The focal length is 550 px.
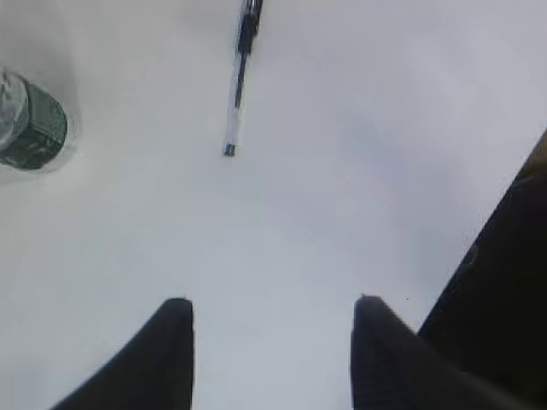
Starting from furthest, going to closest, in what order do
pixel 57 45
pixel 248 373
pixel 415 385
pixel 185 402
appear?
pixel 57 45 → pixel 248 373 → pixel 185 402 → pixel 415 385

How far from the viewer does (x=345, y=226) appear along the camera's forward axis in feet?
1.338

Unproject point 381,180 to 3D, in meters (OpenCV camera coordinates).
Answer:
(0.080, -0.018, 0.410)

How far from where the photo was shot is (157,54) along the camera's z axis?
435 millimetres

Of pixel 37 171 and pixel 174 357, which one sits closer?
pixel 174 357

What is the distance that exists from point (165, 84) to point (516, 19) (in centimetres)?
27.1

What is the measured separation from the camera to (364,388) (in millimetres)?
110

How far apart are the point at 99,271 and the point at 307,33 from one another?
24.3 cm

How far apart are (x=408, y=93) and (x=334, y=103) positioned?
0.056m

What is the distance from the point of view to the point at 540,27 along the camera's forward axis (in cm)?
41.7

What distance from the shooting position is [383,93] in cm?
41.9

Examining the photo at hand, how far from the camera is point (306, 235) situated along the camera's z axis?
40.9 cm

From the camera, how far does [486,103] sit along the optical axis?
1.353ft

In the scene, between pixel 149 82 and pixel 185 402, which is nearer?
pixel 185 402

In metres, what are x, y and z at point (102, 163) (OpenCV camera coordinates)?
(-0.133, -0.032, 0.427)

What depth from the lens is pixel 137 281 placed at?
1.358 feet

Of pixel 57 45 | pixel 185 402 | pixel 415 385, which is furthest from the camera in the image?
pixel 57 45

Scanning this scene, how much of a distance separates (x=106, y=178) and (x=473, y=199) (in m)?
0.275

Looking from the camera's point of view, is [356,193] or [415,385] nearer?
[415,385]

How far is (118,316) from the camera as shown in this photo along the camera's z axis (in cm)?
41.2

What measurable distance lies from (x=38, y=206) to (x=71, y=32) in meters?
0.143

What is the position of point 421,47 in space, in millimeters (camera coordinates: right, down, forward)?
(113, -120, 421)

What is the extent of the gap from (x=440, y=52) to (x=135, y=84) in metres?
0.237
